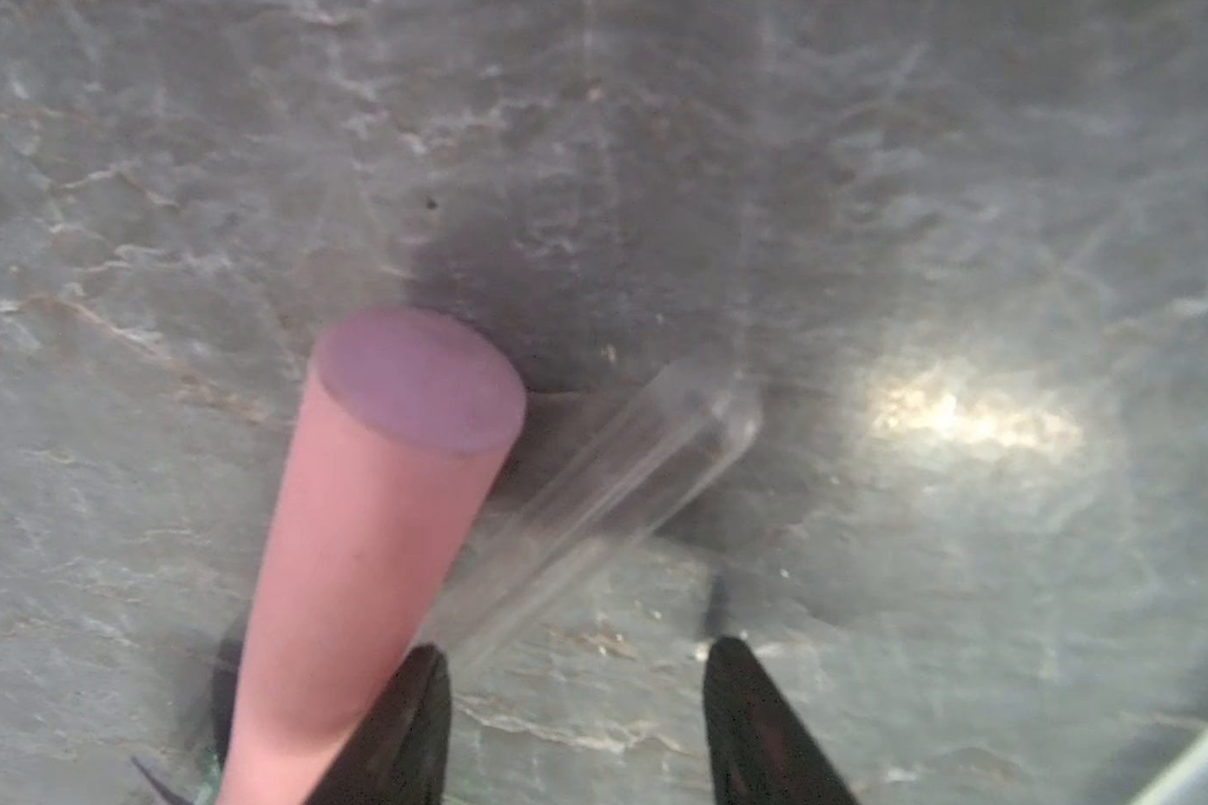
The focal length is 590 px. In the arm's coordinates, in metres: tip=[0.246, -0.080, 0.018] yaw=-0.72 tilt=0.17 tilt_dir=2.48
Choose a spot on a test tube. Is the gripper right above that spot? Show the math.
Test tube: pixel (683, 431)
Going straight down, the gripper lands at: (575, 622)
Gap right in the picture ≈ 0.015 m
Gap up in the picture ≈ 0.041 m
Picture right, in the arm's axes = (cos(yaw), sin(yaw)) = (cos(-0.72), sin(-0.72)) = (0.752, -0.659)
Picture up, in the arm's axes = (-sin(yaw), cos(yaw)) = (0.659, 0.752)
Move = gap right · picture right + gap up · picture up = 0.015 · (0.752, -0.659) + 0.041 · (0.659, 0.752) = (0.038, 0.021) m
Goal = tip + move = (0.246, -0.080) + (0.038, 0.021) = (0.284, -0.059) m
Distance to move = √(0.038² + 0.021²) = 0.043 m
Lined up (within 0.02 m)? 0.043 ≥ 0.02, so no
